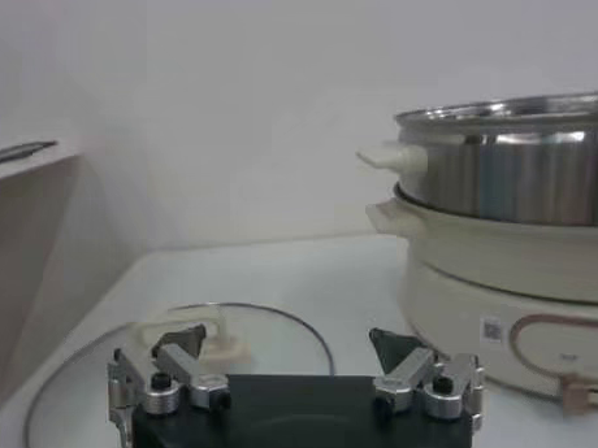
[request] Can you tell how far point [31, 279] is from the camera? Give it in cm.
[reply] 79.7 centimeters
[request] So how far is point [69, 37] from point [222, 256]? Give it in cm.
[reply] 43.7 centimeters
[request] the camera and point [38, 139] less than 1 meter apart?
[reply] yes
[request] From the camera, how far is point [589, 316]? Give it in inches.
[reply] 12.1 inches
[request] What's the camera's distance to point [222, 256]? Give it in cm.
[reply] 70.2 centimeters
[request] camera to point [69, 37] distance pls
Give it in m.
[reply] 0.675 meters
